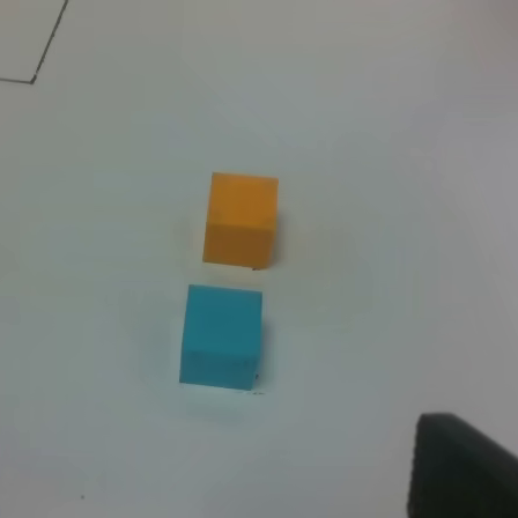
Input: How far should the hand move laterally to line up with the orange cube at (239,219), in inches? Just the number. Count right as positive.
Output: 1.9
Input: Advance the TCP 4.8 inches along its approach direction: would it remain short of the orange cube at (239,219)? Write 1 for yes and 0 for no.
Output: 1
